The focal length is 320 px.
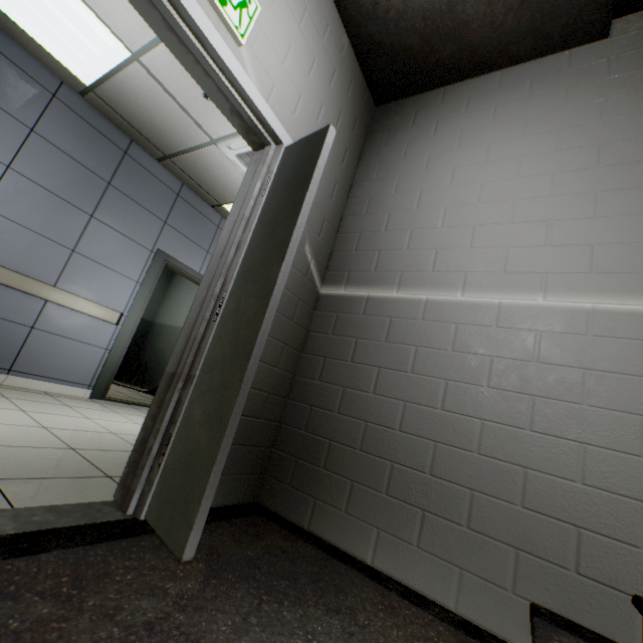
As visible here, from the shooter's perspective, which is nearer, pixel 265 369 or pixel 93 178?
pixel 265 369

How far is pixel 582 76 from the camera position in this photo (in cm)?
204

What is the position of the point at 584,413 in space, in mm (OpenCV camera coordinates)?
(1175, 411, 1438)

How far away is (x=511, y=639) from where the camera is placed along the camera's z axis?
1294mm

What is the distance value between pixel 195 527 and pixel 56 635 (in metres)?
0.48

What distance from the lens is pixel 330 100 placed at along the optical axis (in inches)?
91.9

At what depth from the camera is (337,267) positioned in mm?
2455

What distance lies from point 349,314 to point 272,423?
89cm

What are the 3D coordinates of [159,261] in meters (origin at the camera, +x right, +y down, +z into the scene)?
(-2.36, -0.87, 4.67)

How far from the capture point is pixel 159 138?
4.06 metres

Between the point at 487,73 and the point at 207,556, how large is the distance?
11.4 feet

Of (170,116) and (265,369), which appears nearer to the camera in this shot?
(265,369)

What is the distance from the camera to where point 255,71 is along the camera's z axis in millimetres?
1744

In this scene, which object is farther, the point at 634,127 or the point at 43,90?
the point at 43,90

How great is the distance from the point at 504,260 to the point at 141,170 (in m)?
4.65

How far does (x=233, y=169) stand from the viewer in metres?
4.23

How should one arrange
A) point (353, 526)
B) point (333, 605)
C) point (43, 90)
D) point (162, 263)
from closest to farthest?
point (333, 605) < point (353, 526) < point (43, 90) < point (162, 263)

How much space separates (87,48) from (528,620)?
5.25m

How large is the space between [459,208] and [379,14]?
1503 millimetres

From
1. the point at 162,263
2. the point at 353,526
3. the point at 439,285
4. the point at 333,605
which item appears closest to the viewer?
the point at 333,605

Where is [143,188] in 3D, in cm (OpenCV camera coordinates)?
(-245, -183, 442)

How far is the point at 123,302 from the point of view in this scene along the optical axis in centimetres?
434

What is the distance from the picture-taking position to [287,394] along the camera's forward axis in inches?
88.2
